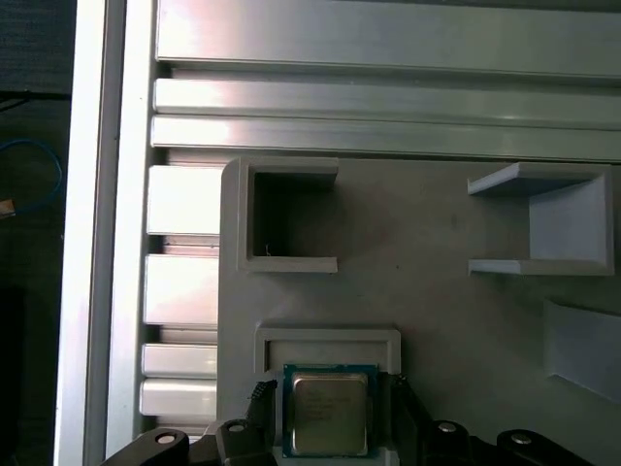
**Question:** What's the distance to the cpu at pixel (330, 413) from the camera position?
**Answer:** It's about 14.9 cm away.

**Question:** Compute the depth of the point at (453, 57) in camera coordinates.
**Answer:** Estimated at 17.6 cm.

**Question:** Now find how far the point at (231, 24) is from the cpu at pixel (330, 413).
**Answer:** Roughly 17.4 cm in a straight line.

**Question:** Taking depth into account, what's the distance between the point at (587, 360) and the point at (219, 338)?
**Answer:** approx 14.5 cm

